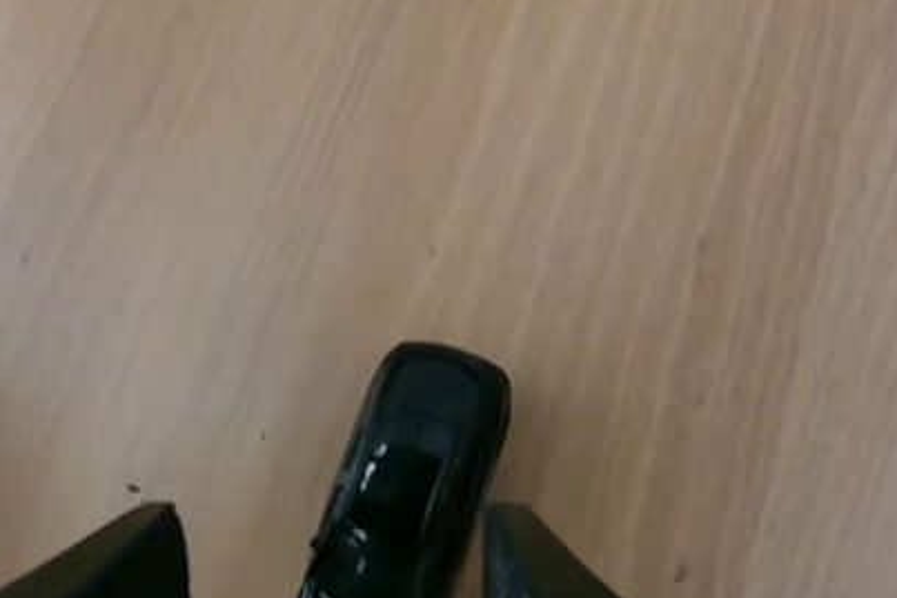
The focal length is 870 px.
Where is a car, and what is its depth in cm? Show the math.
Location: (406, 510)
Endpoints: (328, 503), (466, 548)
Apparent size = √((466 − 328)² + (548 − 503)²) = 145 px
True size ≈ 2.6 cm
Depth = focal length × true size / apparent size = 870 × 2.6 / 145 = 15.6 cm
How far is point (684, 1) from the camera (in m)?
0.196
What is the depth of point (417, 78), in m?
0.200
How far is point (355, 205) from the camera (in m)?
0.194
